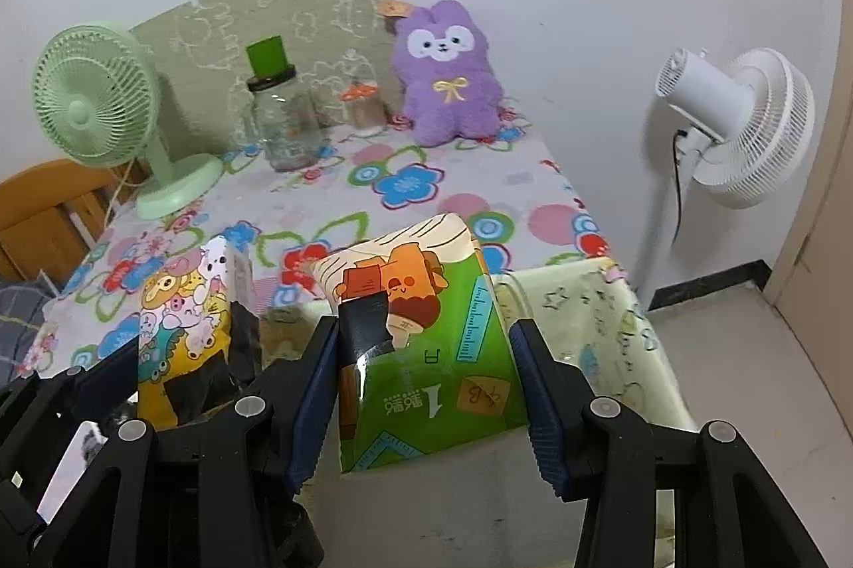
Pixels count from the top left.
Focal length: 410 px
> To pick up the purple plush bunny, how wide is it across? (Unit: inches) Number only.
4.7
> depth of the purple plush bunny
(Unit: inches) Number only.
20.1
